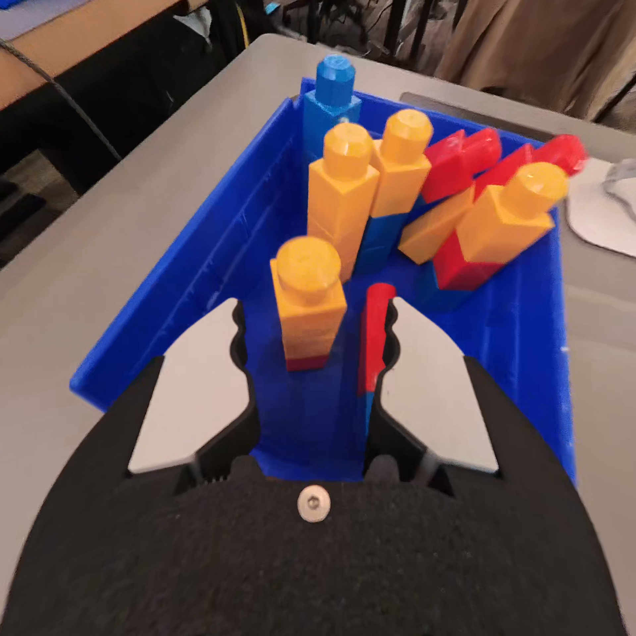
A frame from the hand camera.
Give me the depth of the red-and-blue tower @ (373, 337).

20.6 centimeters.

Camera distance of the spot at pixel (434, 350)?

9.1 centimeters.

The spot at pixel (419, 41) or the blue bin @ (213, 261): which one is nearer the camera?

The blue bin @ (213, 261).

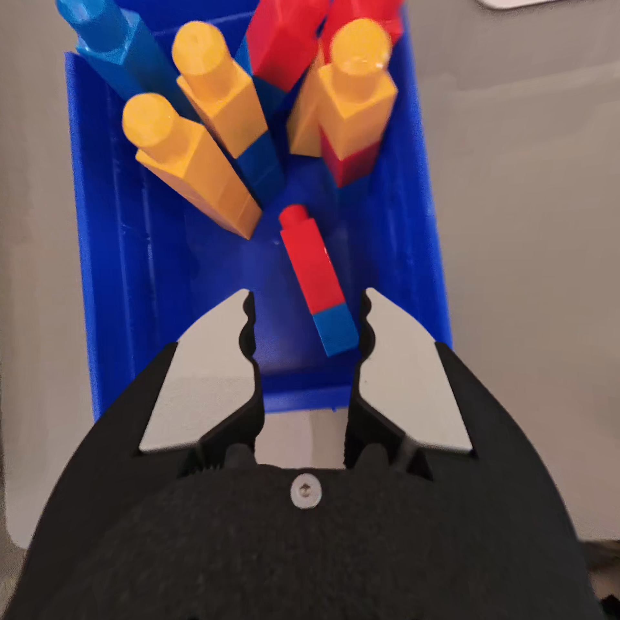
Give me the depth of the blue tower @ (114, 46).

14.9 centimeters.

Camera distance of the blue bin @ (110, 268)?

17.8 centimeters.

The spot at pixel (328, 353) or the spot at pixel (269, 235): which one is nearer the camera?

The spot at pixel (328, 353).

